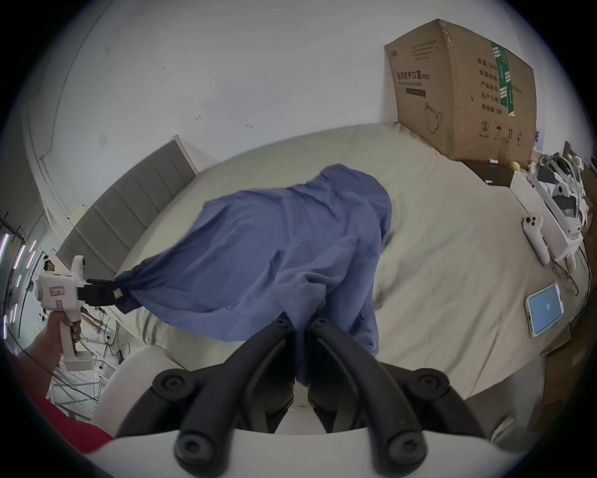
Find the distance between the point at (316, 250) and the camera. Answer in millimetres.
292

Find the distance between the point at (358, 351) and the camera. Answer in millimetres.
64

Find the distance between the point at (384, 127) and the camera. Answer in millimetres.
752

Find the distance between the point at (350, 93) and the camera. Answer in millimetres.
764

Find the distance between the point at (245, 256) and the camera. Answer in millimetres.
356

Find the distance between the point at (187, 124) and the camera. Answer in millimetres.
959

